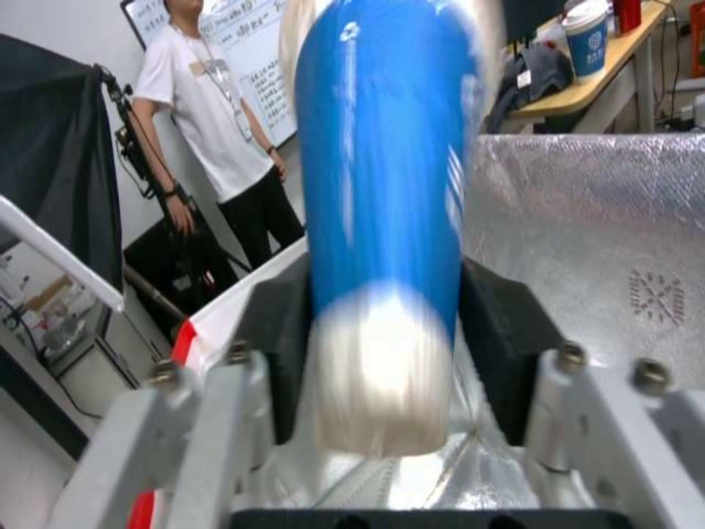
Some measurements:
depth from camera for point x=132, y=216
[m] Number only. 2.25
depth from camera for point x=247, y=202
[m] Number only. 1.90
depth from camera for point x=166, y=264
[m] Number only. 2.32
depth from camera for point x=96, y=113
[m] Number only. 1.01
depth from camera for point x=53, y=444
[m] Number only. 1.05
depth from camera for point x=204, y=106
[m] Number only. 1.74
